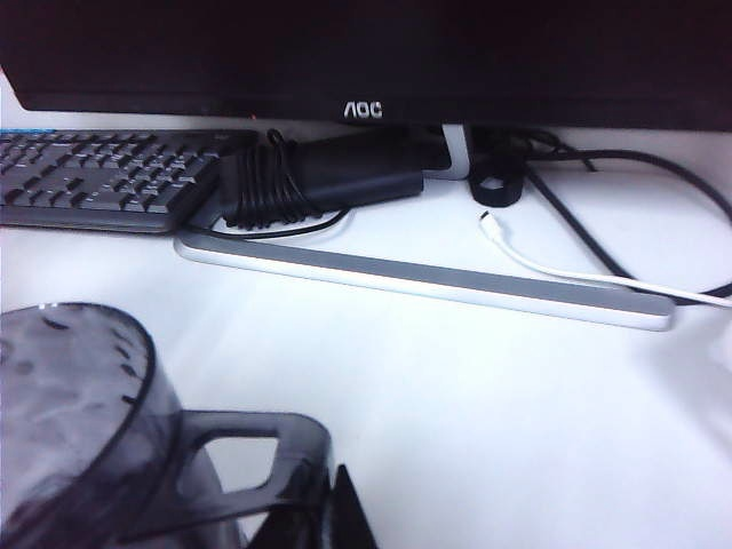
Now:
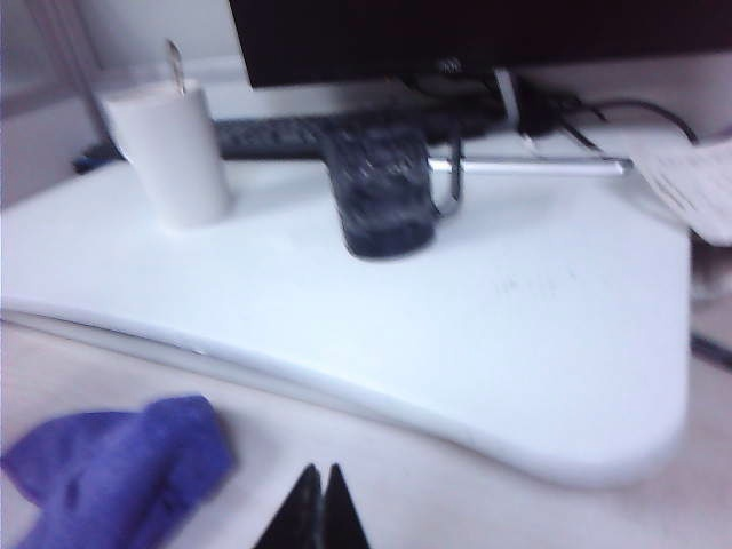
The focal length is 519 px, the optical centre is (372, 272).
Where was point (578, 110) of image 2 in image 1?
[557, 156]
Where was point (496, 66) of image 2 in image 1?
[446, 122]
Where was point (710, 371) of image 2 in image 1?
out of view
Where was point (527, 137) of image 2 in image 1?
[486, 207]
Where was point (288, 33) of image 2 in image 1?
[70, 30]
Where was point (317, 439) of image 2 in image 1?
out of view
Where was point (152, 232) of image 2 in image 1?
out of view
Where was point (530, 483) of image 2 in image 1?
out of view
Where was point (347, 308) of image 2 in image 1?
out of view
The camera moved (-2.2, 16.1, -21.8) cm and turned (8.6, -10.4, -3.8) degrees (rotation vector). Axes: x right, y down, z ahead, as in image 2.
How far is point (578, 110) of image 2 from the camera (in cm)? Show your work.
Match in image 1: (557, 156)
Lens distortion: small
Corrected for the turn = (557, 156) rotated by (-8.6, 10.4, 3.8) degrees = (672, 246)
Parallax in y = 246 - 110 = 136 px
Pixels from centre = 246 - 272 = -26 px
Depth = (focal length · move down - pixels from centre · move ahead) / parallax = (519 · 16.1 - (-26) · (-21.8)) / 136 = (8355.9 - 566.8) / 136 = 7789.1 / 136 = 57.3 cm
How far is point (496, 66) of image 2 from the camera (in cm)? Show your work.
Match in image 1: (446, 122)
Lens distortion: small
Corrected for the turn = (446, 122) rotated by (-8.6, 10.4, 3.8) degrees = (549, 207)
Parallax in y = 207 - 66 = 141 px
Pixels from centre = 207 - 272 = -65 px
Depth = (focal length · move down - pixels from centre · move ahead) / parallax = (519 · 16.1 - (-65) · (-21.8)) / 141 = (8355.9 - 1417) / 141 = 6938.9 / 141 = 49.2 cm
